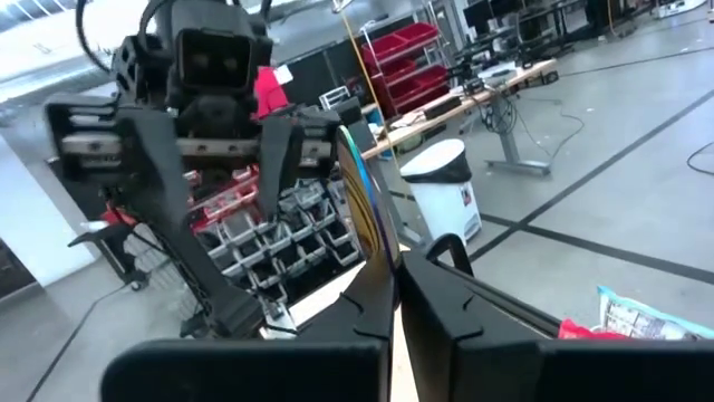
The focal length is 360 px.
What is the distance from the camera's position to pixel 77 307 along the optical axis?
4224mm

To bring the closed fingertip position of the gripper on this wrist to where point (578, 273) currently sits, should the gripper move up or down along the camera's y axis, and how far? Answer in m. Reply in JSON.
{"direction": "down", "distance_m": 0.321}

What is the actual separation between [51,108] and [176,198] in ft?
0.278

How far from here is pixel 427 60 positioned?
4834mm

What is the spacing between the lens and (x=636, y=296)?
151.4 centimetres

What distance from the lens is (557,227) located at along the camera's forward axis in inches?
85.14

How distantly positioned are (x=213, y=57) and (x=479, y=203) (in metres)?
2.820

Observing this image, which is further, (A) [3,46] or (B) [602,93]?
(B) [602,93]

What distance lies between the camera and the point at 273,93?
216.1 cm

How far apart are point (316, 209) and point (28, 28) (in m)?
3.320

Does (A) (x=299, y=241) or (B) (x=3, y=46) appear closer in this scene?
(A) (x=299, y=241)

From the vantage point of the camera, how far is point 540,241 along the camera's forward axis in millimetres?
2107

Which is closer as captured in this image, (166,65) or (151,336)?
(166,65)

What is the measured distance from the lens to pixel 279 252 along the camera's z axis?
7.436 feet

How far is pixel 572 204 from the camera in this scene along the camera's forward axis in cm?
231.3

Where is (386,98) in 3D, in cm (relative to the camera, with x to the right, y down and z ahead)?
(37.7, -142.1, 487.7)

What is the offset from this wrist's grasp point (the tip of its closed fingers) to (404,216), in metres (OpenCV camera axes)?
(0.370, 0.081, 2.899)

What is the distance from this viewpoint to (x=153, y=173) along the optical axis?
8.60 inches

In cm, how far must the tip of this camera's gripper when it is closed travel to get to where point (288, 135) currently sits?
16.6

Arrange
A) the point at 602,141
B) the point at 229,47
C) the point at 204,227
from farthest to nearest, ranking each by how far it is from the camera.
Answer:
the point at 602,141, the point at 204,227, the point at 229,47

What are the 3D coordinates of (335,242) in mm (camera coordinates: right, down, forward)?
(-154, 254, 2375)

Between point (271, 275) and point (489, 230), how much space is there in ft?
4.817

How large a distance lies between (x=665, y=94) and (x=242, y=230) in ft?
12.612

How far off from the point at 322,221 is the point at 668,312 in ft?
5.768

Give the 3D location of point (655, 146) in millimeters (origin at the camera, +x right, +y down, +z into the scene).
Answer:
(2109, -407, 2535)

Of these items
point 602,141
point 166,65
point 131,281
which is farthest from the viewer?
point 131,281

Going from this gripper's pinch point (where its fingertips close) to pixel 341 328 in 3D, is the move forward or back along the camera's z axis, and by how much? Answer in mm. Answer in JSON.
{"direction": "back", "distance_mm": 49}
